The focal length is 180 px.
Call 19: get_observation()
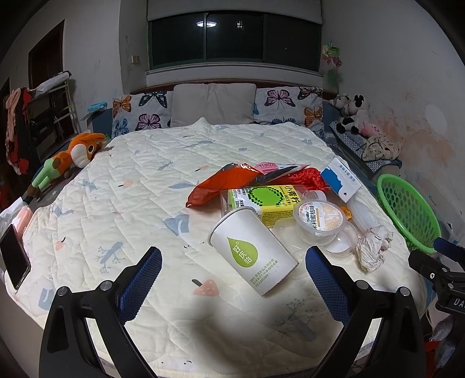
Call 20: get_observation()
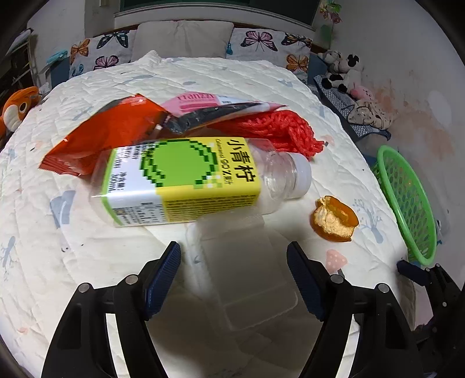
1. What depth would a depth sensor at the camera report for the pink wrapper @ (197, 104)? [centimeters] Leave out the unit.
11.4
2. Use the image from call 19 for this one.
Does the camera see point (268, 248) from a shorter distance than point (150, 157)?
yes
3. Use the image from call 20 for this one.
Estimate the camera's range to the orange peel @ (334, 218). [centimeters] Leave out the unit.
13.5
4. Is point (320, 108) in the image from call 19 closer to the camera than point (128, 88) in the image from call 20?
no
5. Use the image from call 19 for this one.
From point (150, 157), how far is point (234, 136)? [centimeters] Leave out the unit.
25.6
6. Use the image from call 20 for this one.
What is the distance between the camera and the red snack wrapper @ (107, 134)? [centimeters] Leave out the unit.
9.3
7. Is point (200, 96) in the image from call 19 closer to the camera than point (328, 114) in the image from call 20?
no
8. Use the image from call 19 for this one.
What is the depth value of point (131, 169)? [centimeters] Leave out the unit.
39.5
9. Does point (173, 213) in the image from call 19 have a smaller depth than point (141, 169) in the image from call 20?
no
